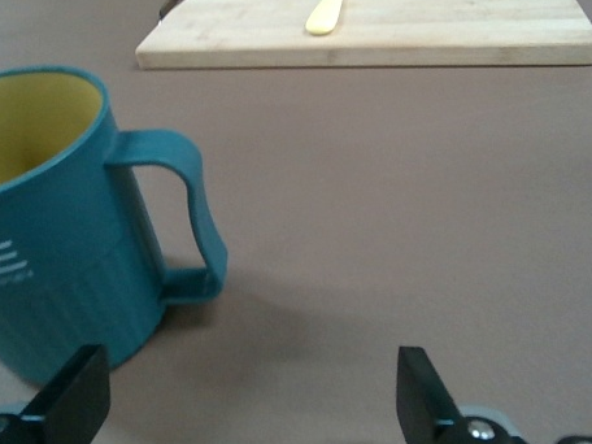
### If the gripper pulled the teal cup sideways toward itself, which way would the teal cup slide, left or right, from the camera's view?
right

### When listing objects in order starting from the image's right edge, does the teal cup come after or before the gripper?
after

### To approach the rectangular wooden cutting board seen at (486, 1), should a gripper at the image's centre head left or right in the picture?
right

